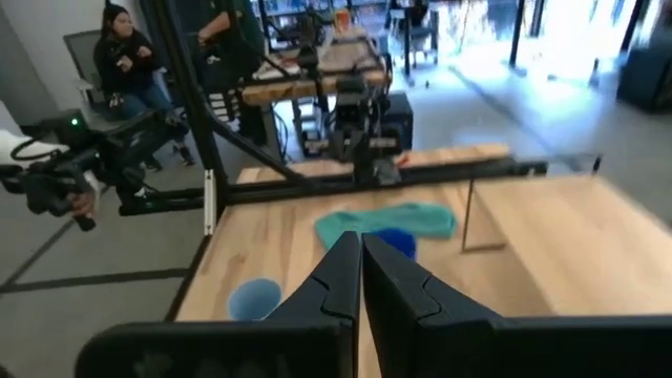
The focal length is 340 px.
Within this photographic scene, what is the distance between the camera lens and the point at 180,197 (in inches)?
35.02

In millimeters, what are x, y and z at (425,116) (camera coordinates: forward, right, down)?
(3376, 902, -708)

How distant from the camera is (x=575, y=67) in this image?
3924 mm

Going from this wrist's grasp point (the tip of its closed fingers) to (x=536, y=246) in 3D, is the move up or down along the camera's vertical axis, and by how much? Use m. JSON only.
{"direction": "down", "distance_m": 0.056}

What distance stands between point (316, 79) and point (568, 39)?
398.9cm

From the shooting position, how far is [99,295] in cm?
176.3

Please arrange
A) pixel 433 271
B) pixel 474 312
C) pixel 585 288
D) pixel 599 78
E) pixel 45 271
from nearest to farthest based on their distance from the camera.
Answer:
1. pixel 474 312
2. pixel 585 288
3. pixel 433 271
4. pixel 45 271
5. pixel 599 78

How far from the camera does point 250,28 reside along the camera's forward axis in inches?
76.23

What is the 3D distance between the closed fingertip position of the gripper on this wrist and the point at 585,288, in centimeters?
38.6

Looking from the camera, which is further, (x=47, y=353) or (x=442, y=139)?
(x=442, y=139)

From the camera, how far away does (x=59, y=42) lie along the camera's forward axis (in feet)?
10.160

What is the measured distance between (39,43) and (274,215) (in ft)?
12.101

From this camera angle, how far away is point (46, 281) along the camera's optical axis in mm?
1901

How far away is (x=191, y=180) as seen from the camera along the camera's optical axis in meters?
2.679

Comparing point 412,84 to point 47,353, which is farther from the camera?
point 412,84

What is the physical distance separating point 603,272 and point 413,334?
1.454 ft

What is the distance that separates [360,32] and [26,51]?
313.9 centimetres

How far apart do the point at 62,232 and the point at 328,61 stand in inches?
83.27

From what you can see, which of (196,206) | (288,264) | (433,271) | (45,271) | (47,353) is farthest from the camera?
(45,271)

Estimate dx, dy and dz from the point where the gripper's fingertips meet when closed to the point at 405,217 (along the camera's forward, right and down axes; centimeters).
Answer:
(59.6, 13.7, 4.3)

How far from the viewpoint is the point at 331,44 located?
2176 mm

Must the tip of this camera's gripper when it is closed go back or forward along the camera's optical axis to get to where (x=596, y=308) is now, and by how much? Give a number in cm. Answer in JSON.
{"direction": "forward", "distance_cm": 24.4}

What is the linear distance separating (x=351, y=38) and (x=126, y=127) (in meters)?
1.779

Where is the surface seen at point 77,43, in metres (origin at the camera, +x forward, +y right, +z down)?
(2.721, -2.062, -1.158)

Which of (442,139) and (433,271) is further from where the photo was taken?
(442,139)

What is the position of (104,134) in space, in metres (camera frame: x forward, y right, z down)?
(0.767, -0.518, -0.120)

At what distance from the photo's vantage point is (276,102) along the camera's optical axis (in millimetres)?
1749
